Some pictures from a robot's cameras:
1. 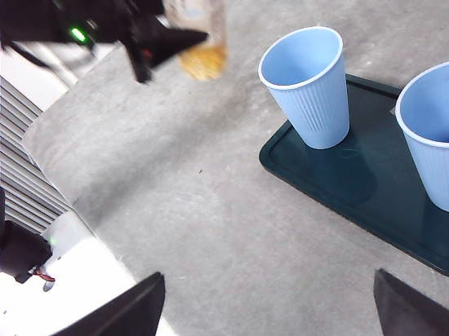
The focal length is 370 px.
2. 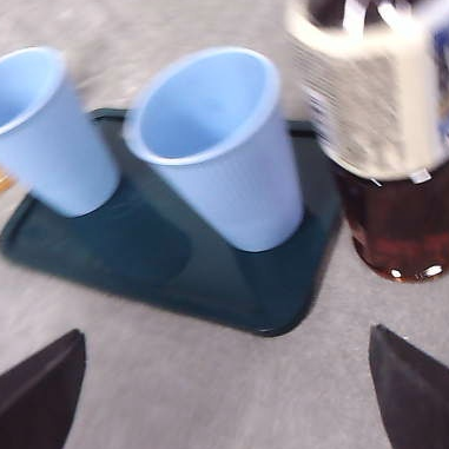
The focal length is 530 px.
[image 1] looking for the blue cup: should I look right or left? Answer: right
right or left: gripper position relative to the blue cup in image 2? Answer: right
